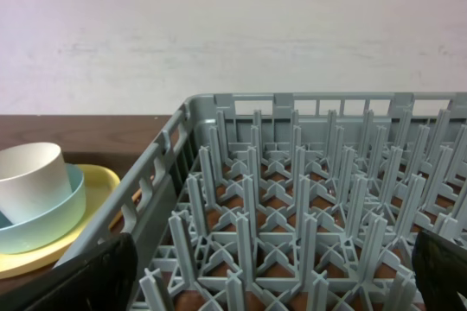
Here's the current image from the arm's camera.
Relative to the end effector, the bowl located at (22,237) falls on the left.
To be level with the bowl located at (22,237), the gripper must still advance 14.6 centimeters.
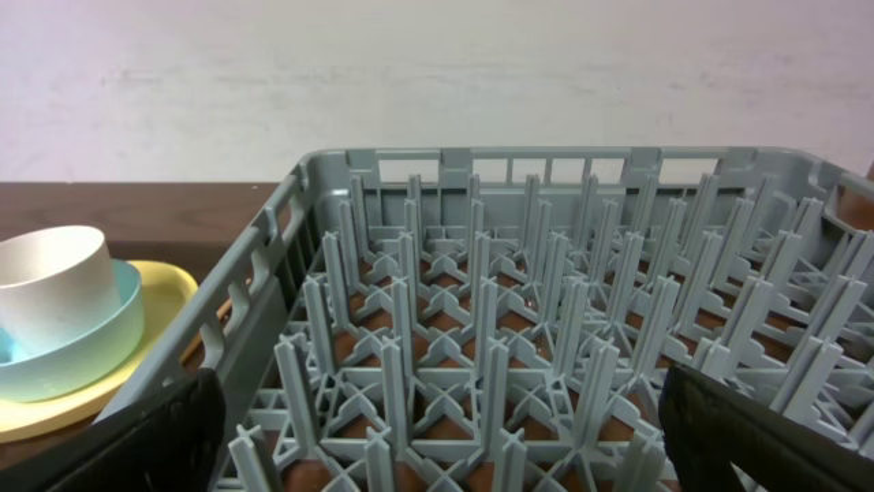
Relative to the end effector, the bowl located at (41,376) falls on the left.
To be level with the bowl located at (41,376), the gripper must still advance 14.5 centimeters.
